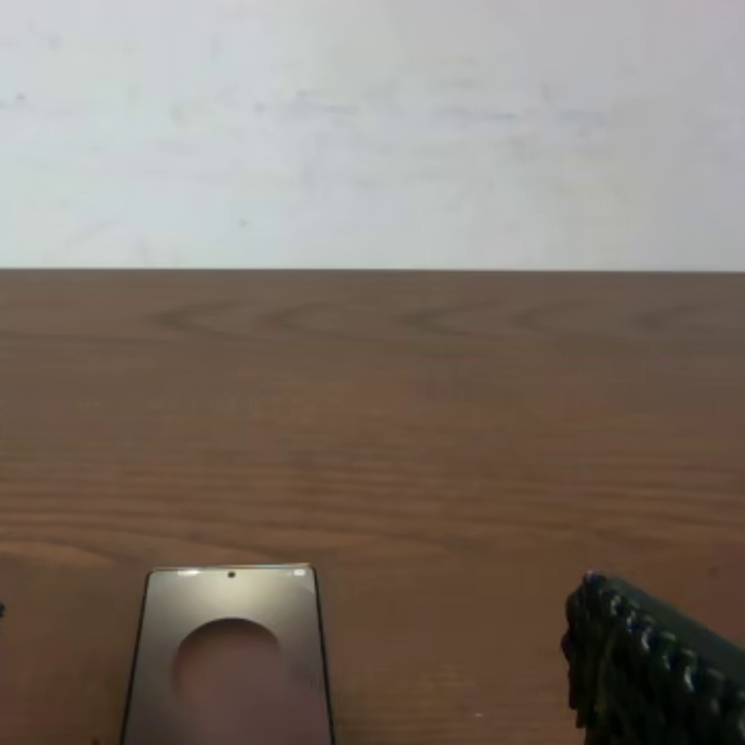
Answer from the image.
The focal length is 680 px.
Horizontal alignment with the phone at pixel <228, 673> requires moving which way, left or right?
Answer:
Left.
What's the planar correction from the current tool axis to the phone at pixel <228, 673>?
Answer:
20mm to the left, 149mm down.
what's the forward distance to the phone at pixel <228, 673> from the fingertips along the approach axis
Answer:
Approx. 113mm.
